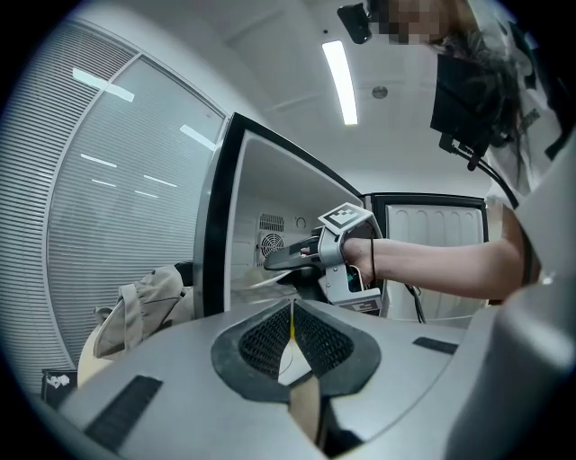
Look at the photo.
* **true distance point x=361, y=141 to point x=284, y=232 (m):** 3.07
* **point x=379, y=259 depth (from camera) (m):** 0.15
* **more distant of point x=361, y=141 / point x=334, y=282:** point x=361, y=141
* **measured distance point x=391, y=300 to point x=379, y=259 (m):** 0.28
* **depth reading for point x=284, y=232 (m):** 0.45
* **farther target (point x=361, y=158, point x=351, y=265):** point x=361, y=158
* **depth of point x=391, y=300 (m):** 0.30
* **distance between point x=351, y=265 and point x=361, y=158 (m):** 2.95
